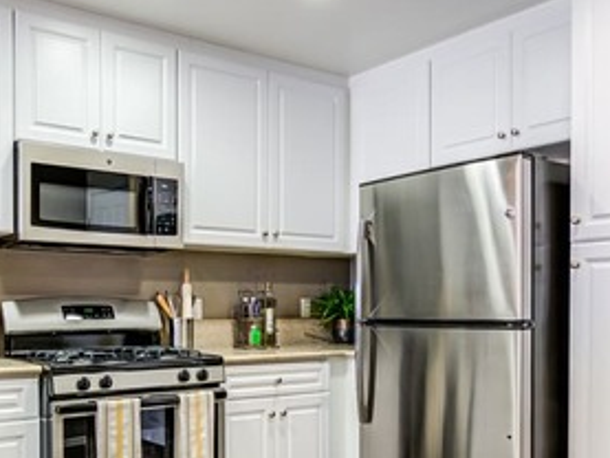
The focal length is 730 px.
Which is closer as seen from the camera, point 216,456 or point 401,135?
point 216,456

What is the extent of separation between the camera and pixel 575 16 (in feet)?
9.42

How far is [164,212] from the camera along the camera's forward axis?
337cm

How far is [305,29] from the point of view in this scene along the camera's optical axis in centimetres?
355

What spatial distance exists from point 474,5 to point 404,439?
1882 millimetres

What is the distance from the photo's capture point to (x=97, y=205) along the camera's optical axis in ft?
10.5

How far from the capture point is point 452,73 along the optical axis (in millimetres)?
3620

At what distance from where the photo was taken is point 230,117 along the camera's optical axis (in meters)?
3.72

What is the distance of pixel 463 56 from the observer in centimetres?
358

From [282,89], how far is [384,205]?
1029mm

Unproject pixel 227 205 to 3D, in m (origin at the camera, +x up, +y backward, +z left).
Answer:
(0.11, -3.68, 0.39)

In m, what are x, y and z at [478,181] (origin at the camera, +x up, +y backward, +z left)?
(0.17, -2.86, -0.65)

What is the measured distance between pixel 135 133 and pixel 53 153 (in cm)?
42

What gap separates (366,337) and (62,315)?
1392 mm

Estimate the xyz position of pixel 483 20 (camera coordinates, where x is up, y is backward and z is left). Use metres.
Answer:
(0.92, -3.47, -0.79)

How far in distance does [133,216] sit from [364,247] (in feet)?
3.46

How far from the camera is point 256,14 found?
11.1 feet

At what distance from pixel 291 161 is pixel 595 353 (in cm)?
188

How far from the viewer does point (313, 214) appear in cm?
401

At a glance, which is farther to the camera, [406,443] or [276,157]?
[276,157]

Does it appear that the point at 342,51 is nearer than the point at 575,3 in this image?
No
